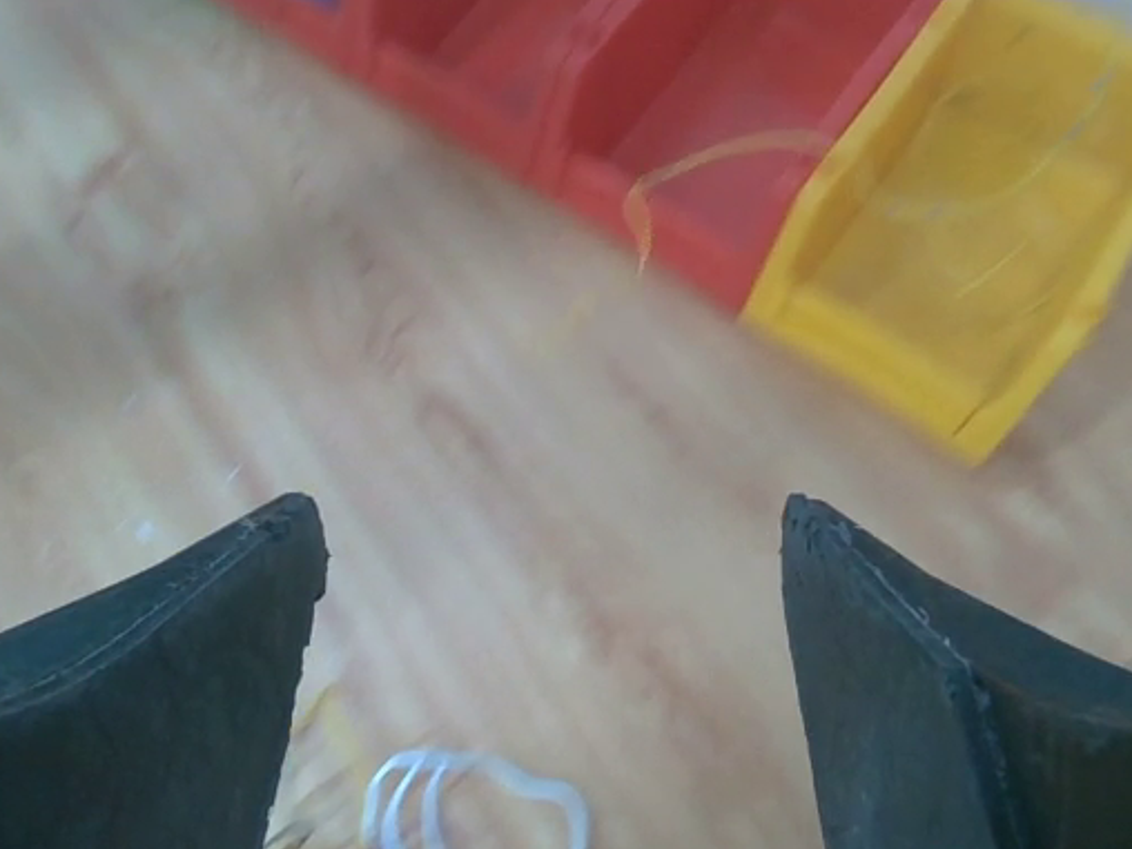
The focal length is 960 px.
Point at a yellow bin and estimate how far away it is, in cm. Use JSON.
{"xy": [1001, 177], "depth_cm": 46.2}
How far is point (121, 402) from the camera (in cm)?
48.5
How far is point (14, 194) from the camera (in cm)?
53.5
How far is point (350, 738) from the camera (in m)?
0.419
